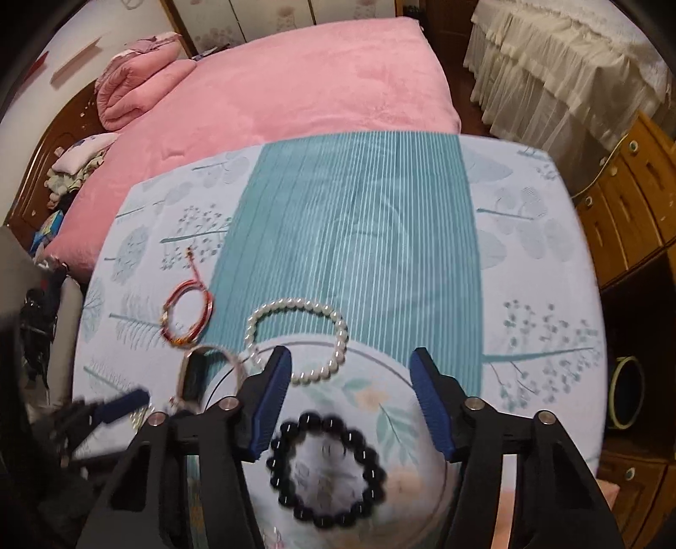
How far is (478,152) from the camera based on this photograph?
228 mm

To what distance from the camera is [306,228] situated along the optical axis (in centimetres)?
21.9

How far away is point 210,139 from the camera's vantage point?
1.736 ft

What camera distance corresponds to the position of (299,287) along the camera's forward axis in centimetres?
20.1

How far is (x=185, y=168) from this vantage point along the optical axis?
0.969ft

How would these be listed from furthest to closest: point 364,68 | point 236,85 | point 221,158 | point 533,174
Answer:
point 236,85
point 364,68
point 221,158
point 533,174

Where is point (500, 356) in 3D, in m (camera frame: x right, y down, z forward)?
(0.110, 0.048, 0.161)

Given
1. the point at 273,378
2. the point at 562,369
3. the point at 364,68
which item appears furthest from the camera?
the point at 364,68

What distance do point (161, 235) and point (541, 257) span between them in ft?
1.334

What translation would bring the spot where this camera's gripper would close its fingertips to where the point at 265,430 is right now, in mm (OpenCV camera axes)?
(-30, 13, -50)

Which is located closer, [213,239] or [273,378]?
[273,378]

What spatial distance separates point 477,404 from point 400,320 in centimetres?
10.7

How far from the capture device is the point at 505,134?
0.942m

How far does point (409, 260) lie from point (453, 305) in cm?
4.8

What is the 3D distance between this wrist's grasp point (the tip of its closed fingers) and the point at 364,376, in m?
0.049

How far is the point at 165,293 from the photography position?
22.0 centimetres

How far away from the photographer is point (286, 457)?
0.504ft

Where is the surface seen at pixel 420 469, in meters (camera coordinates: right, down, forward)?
(0.049, 0.123, 0.143)

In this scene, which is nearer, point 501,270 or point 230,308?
point 501,270

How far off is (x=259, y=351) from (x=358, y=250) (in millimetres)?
112

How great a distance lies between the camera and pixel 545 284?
0.566ft

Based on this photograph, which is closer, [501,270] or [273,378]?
[273,378]

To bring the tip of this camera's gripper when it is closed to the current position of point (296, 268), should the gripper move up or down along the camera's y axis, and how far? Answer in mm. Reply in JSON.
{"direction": "up", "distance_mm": 55}

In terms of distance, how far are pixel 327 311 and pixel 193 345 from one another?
127mm

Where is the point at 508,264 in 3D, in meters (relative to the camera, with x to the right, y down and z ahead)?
(0.131, -0.021, 0.183)

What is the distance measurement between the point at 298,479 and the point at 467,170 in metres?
0.308

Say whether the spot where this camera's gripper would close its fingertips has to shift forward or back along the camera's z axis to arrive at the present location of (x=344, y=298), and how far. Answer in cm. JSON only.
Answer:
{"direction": "forward", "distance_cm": 6.4}
